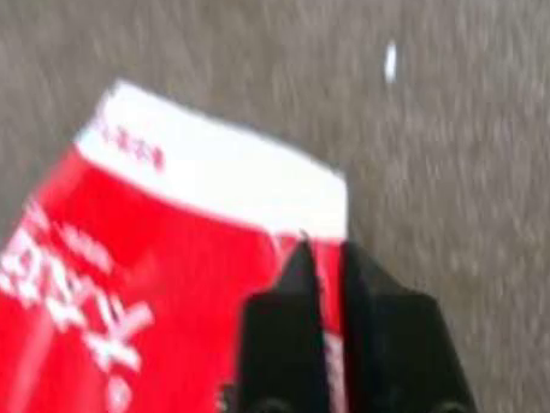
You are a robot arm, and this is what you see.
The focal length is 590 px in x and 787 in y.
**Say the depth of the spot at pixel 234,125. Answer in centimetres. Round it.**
25 centimetres

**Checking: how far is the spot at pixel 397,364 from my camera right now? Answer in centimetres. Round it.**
10 centimetres

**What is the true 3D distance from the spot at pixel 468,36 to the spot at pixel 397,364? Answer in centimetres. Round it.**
17 centimetres

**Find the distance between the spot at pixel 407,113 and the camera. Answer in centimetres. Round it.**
24 centimetres

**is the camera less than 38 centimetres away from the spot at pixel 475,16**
yes

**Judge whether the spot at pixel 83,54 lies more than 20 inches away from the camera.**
no

